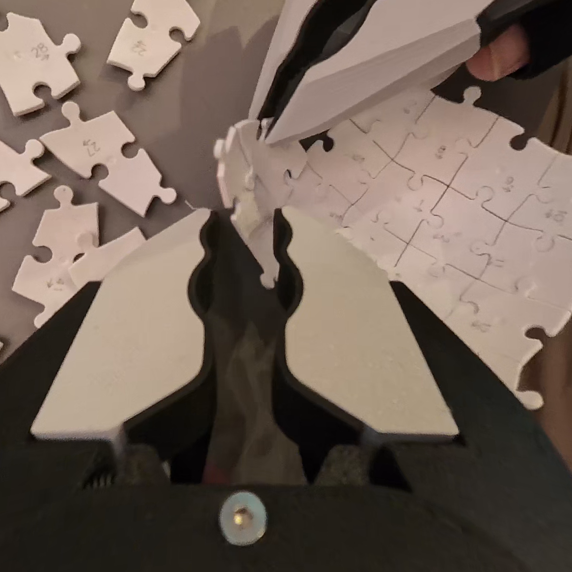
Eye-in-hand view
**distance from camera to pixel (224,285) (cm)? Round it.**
15 cm.

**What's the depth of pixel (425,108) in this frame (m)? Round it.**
0.15 m.

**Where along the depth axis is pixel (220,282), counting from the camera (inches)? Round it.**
6 in.

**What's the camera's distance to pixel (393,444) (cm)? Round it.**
7 cm.

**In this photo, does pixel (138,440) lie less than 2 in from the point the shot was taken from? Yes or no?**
No.

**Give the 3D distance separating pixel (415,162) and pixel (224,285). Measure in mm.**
87 mm.

